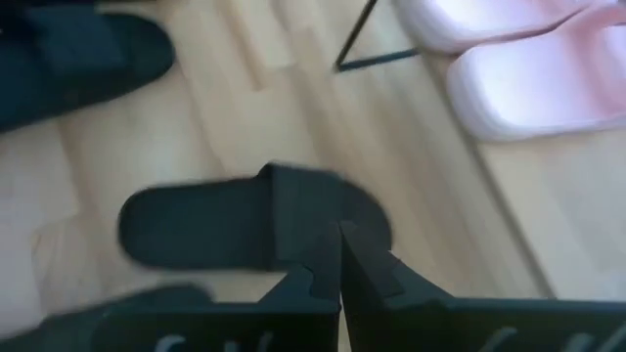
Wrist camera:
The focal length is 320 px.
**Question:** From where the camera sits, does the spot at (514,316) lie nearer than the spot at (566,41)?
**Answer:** Yep

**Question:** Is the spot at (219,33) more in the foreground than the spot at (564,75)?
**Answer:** Nope

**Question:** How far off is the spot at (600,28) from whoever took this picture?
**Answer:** 28.1 cm

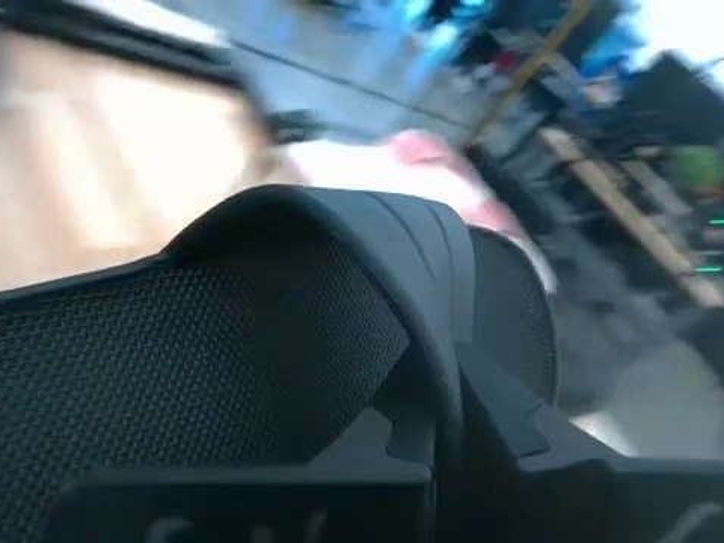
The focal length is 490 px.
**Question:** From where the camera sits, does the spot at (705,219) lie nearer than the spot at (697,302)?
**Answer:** Nope

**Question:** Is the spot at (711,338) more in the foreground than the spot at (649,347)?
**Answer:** Nope

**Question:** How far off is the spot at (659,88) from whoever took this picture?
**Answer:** 287.8 cm

